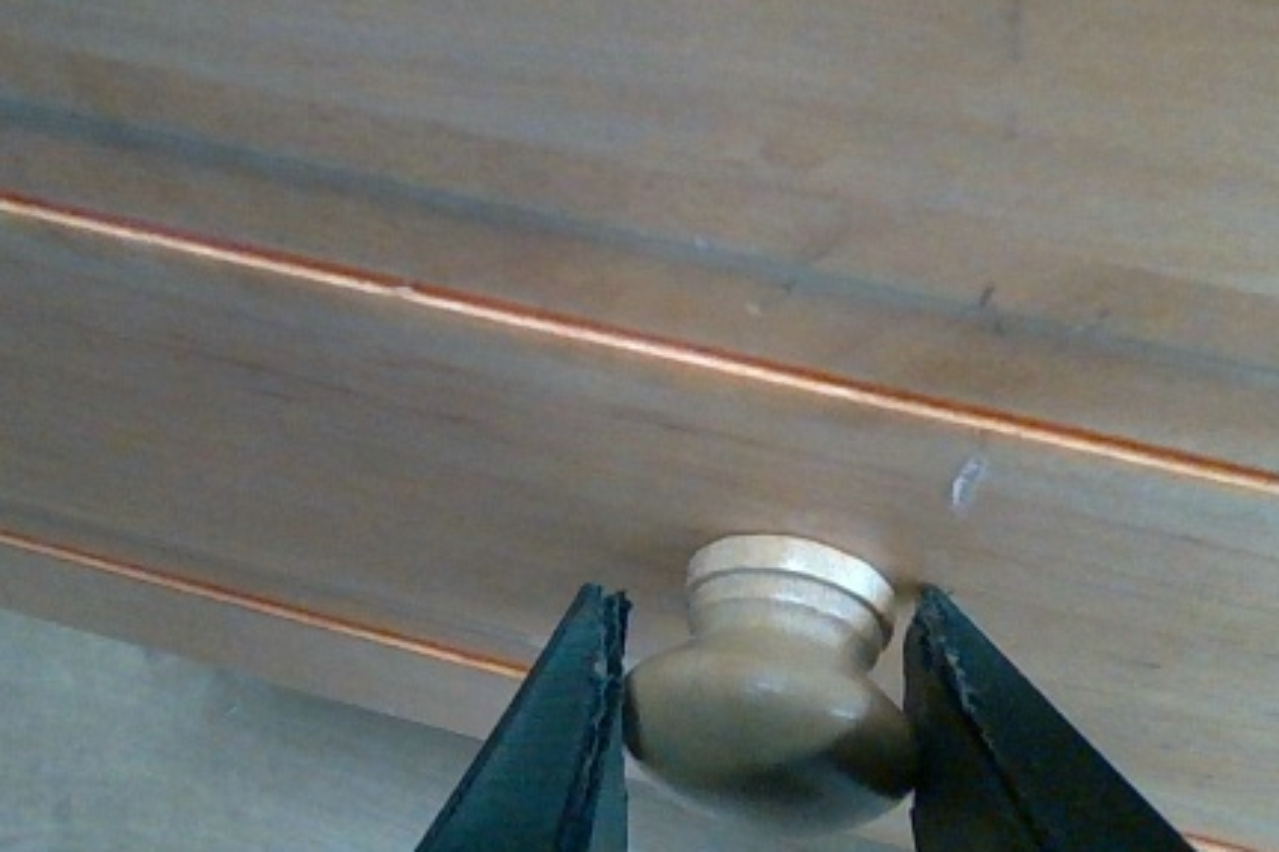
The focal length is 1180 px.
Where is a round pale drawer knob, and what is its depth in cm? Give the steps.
Location: (786, 705)
Edge pixels: (771, 533), (771, 823)
Apparent span = 823 - 533 = 290 px
Physical span ≈ 2.2 cm
Depth = focal length · physical span / apparent span = 1180 · 2.2 / 290 = 9.0 cm
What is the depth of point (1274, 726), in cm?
10.3
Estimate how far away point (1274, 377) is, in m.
0.071
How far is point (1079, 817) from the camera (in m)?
0.071
